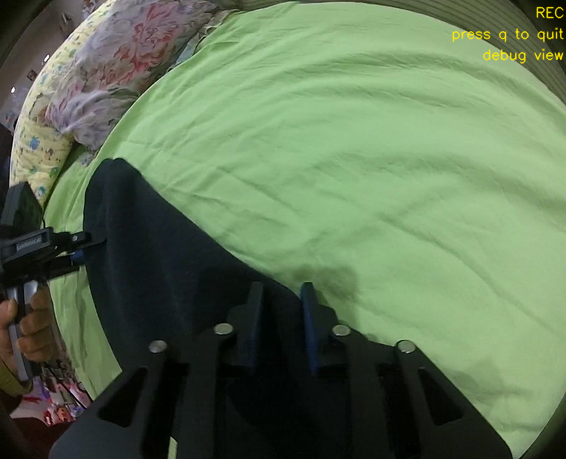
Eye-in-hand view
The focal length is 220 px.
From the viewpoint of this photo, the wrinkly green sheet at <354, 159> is 0.127 meters away.
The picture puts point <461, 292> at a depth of 0.090 meters.
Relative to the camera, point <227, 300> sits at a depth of 0.114 meters.
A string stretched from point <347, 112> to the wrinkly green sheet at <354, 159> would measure 0.039 meters.
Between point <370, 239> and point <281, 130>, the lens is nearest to point <370, 239>.
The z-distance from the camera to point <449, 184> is 0.101 meters.
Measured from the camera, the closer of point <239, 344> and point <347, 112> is point <239, 344>.
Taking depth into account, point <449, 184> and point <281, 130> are 0.123 meters apart.
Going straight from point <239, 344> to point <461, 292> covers 0.121 meters.
